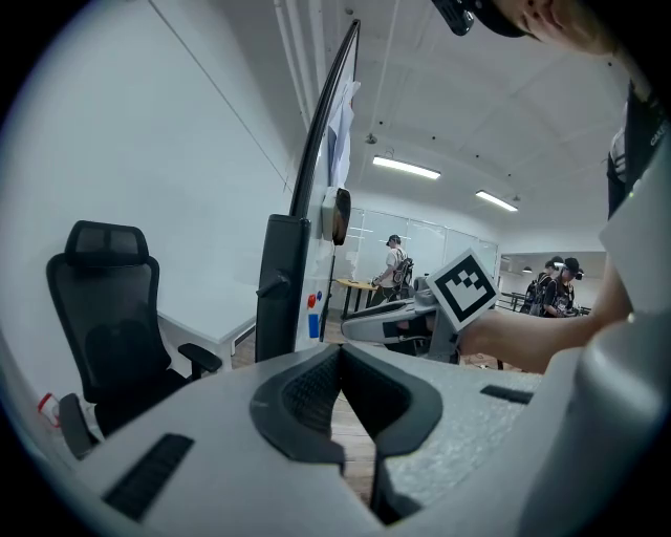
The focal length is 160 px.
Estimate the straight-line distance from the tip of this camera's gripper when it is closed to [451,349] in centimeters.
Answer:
12.6

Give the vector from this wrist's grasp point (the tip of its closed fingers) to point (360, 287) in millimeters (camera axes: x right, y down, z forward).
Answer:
(421, 325, 2772)

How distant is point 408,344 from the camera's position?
0.206 m

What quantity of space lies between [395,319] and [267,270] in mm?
148

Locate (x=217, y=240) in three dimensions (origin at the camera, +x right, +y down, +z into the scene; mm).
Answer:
(-976, -219, 1110)

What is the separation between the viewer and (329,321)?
2.819m

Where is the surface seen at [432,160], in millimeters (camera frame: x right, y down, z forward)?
(2001, -2233, 2653)

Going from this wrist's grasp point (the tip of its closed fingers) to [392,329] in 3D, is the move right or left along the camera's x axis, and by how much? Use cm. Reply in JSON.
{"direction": "right", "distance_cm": 5.9}

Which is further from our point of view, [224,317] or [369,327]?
[224,317]

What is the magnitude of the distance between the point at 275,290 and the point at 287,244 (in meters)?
0.038

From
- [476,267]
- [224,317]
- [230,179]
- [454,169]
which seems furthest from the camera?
[454,169]

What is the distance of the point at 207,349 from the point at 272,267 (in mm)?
785

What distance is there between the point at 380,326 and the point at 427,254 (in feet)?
12.572

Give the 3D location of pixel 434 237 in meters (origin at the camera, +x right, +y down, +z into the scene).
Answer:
(2.313, -0.708, 3.376)

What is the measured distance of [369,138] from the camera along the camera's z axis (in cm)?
183.9

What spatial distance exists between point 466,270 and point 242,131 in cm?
176.1

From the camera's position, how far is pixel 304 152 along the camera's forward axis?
0.144 meters

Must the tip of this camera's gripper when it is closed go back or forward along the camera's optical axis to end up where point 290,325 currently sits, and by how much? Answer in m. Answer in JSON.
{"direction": "forward", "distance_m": 0.022}

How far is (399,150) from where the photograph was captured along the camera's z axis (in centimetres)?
265.9

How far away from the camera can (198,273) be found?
0.956 metres

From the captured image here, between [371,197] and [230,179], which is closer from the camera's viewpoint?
[230,179]

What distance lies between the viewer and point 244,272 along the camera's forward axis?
158.2 cm

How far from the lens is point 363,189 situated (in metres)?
3.353

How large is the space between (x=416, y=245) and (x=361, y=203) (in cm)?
158.9

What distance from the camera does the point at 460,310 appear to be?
13.4 cm

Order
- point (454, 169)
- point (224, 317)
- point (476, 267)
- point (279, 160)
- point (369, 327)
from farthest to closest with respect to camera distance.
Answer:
point (454, 169)
point (279, 160)
point (224, 317)
point (369, 327)
point (476, 267)

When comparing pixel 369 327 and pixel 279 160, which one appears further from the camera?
pixel 279 160
